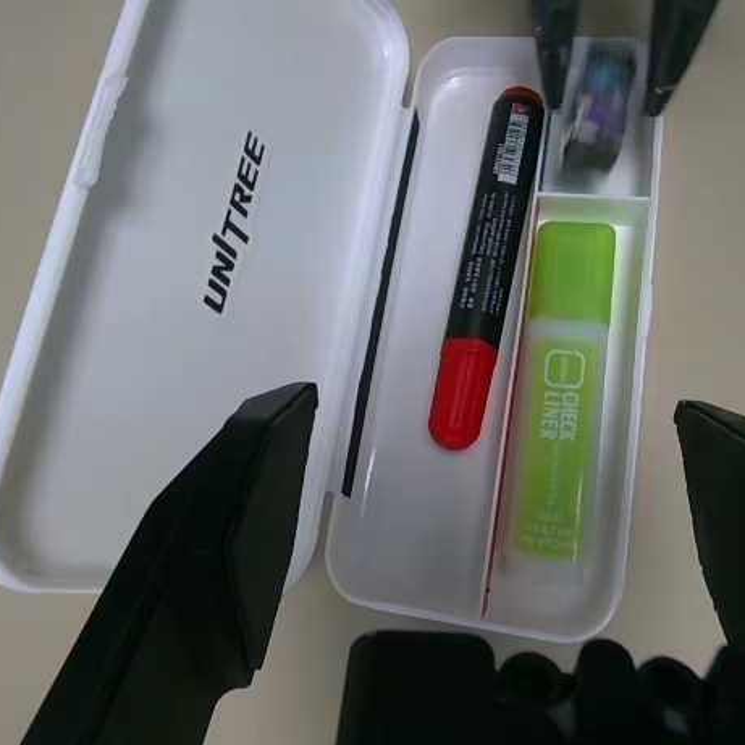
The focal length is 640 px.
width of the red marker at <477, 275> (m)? 0.017 m
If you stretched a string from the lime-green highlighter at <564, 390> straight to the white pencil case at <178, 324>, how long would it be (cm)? 10.9 cm
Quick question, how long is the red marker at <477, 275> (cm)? 12.5 cm
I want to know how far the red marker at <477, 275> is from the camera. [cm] 20.2 cm
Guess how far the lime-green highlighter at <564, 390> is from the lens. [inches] 7.5 in
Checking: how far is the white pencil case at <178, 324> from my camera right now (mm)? 164 mm
